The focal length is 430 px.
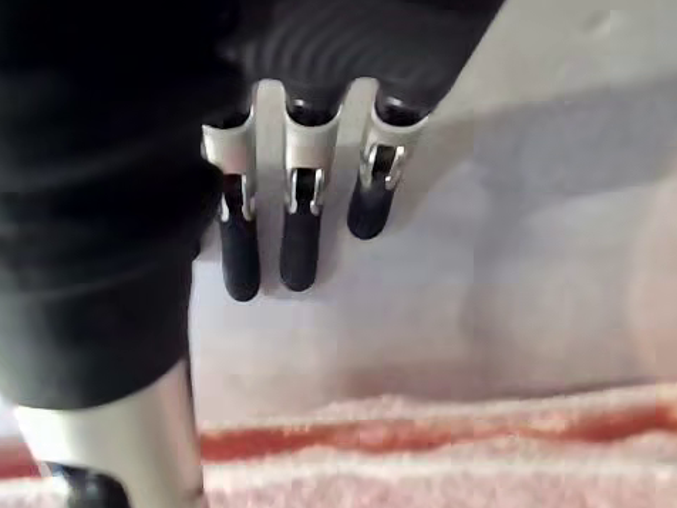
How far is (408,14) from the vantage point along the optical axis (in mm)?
77

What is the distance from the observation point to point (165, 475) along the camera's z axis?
8.0 cm

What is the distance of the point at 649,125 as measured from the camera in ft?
0.60

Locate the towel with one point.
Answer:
(435, 504)

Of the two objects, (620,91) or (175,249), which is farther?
(620,91)

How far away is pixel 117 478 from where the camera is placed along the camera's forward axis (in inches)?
2.81

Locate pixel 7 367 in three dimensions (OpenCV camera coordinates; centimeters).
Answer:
(-5.1, 1.7, 5.9)

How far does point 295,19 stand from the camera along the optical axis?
0.07m

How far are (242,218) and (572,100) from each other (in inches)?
5.15

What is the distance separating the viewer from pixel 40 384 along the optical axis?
6.1cm

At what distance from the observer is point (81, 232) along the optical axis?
52mm

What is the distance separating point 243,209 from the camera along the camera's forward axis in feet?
0.52

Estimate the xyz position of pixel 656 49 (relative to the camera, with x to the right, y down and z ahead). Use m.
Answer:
(0.114, -0.074, 0.175)

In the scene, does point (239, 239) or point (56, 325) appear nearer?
point (56, 325)

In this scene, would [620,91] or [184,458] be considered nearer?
[184,458]

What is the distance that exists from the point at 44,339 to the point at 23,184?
24mm

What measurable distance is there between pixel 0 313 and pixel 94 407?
2.2 centimetres
